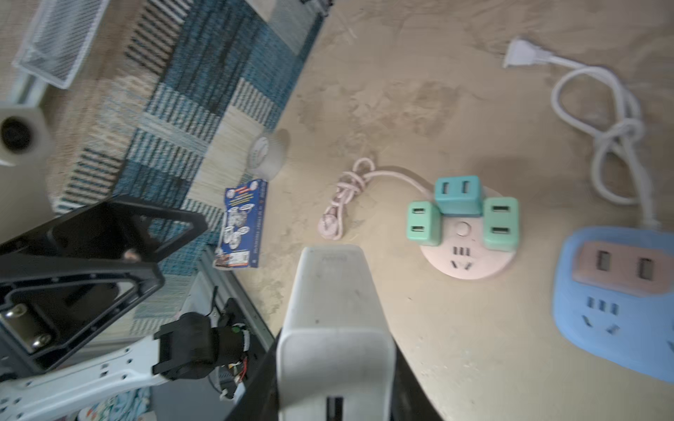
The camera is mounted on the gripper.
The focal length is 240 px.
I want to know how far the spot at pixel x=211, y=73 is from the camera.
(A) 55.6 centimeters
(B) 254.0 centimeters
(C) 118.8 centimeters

A

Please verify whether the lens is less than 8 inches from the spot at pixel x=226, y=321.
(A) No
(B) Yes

A

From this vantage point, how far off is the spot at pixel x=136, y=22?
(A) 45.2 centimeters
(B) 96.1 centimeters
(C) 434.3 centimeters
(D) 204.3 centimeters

A

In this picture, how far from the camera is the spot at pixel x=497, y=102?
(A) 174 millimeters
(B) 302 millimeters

B

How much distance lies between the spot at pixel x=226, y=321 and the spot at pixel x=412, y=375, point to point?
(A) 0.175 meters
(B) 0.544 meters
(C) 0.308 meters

B

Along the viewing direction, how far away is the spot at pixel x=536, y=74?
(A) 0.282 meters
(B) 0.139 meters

A

